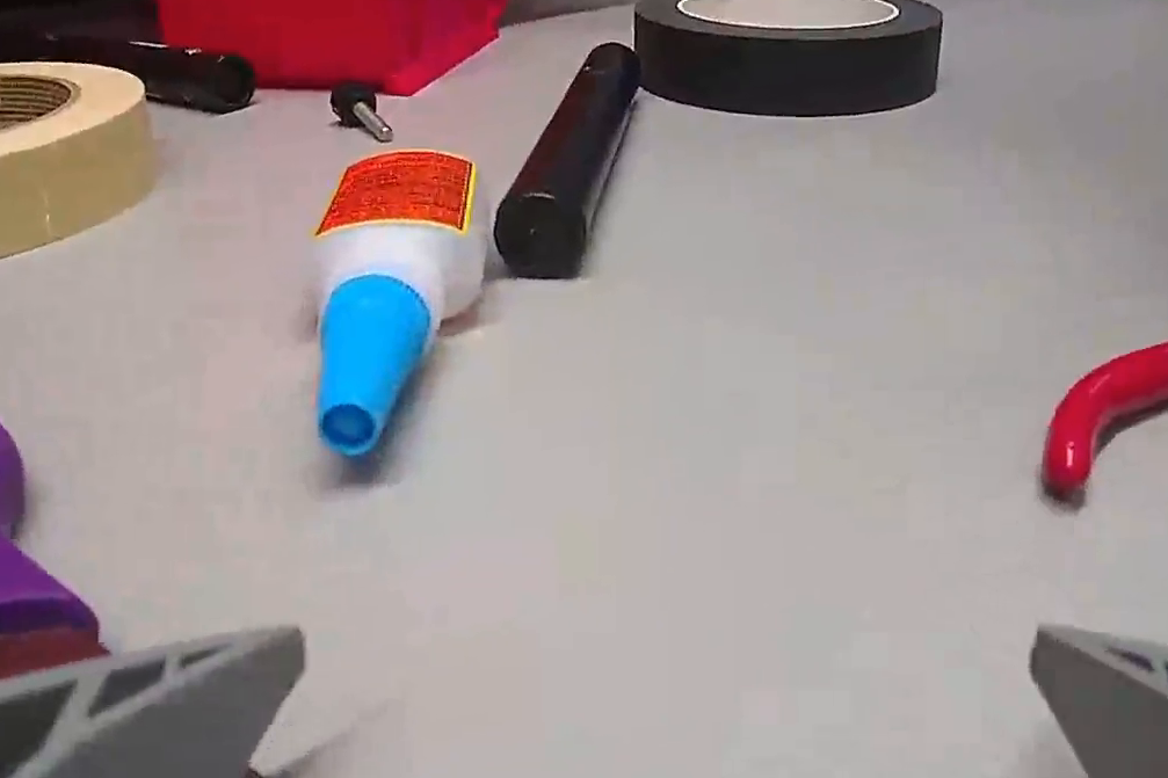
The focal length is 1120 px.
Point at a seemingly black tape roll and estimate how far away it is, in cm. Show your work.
Location: (784, 51)
Edge pixels: (636, 49), (938, 49)
Size in the image = 938 - 636 = 302 px
Real size: about 10.4 cm
Distance = focal length * real size / size in the image = 1120 * 10.4 / 302 = 38.6 cm
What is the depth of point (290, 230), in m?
0.276
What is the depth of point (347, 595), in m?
0.152
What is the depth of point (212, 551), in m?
0.160
